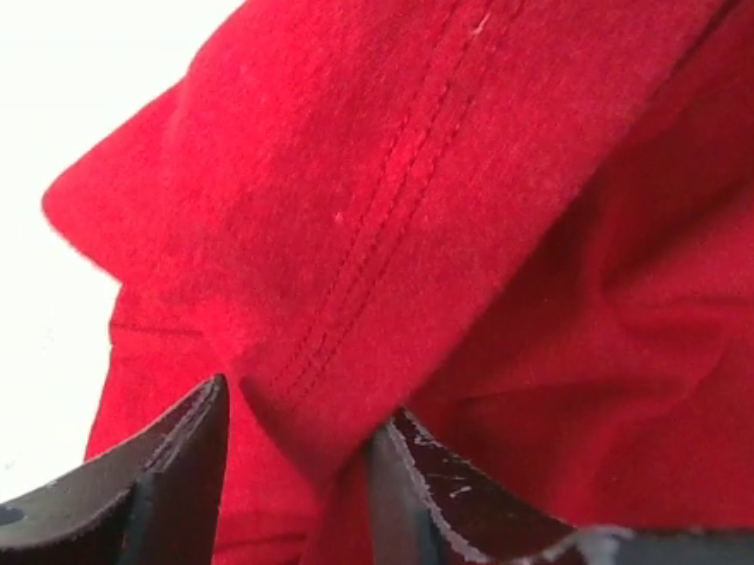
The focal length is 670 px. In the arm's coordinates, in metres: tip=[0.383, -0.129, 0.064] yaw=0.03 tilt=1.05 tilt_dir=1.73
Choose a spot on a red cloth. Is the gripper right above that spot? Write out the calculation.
Red cloth: pixel (513, 170)
Going straight down, the gripper lands at: (294, 399)
Offset right in the picture ≈ 0.047 m
Offset up in the picture ≈ 0.043 m
Picture right, in the arm's axes = (cos(yaw), sin(yaw)) = (cos(0.03), sin(0.03)) = (1.000, 0.030)
Picture up, in the arm's axes = (-sin(yaw), cos(yaw)) = (-0.030, 1.000)
Move = offset right * picture right + offset up * picture up = 0.047 * (1.000, 0.030) + 0.043 * (-0.030, 1.000) = (0.046, 0.044) m
Target = tip + move = (0.383, -0.129) + (0.046, 0.044) = (0.429, -0.085) m
Length of the move = sqrt(0.046^2 + 0.044^2) = 0.064 m
Lined up (within 0.02 m)? 0.064 >= 0.02, so no
